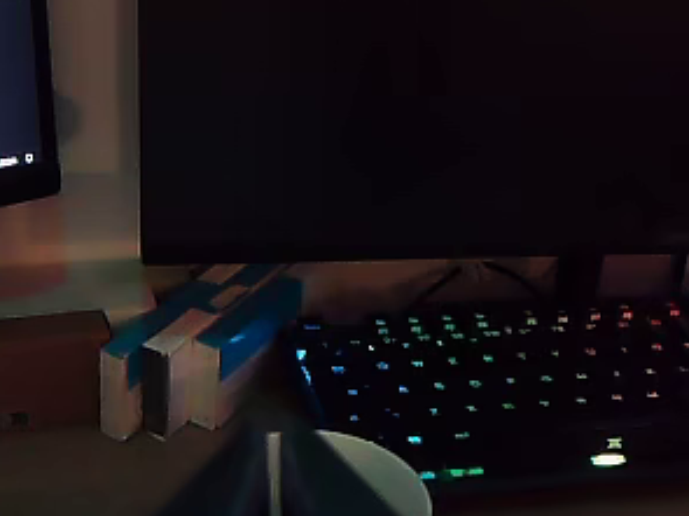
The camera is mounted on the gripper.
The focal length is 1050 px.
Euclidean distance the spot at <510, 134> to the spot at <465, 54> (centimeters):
4.6
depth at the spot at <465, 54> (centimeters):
47.4
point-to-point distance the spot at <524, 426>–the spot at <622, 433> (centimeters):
4.8
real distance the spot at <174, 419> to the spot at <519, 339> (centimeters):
19.2
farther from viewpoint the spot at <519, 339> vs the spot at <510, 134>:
spot at <519, 339>
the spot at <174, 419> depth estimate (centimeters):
54.4
